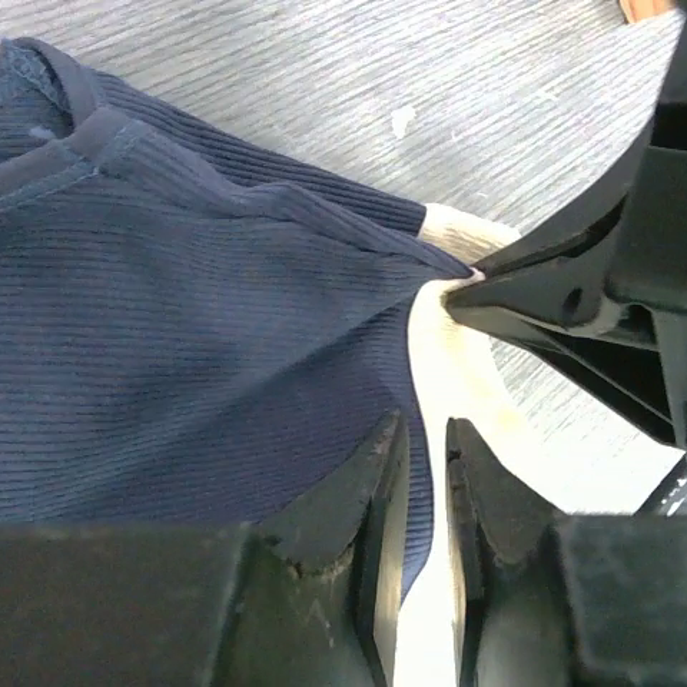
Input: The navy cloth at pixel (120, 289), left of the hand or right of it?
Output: left
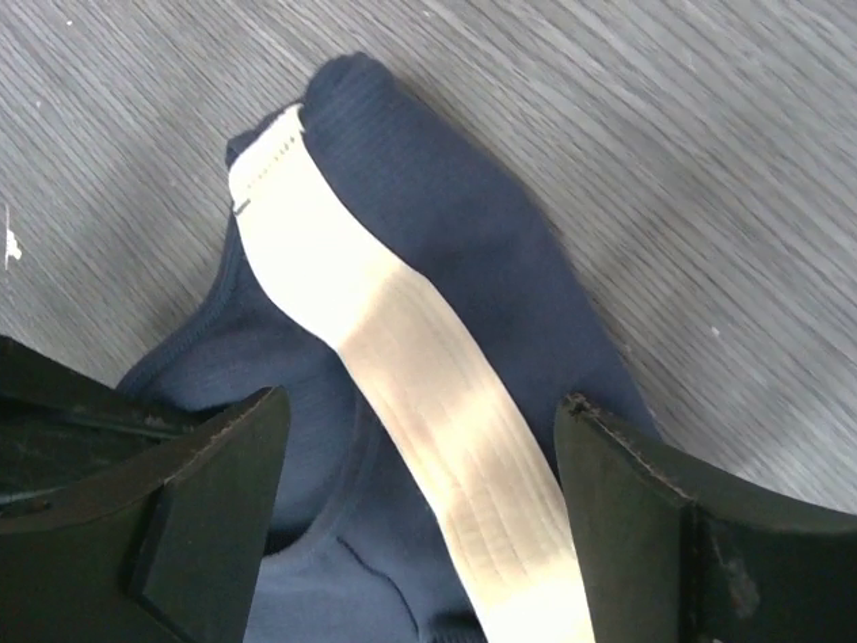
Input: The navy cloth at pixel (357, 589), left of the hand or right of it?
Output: left
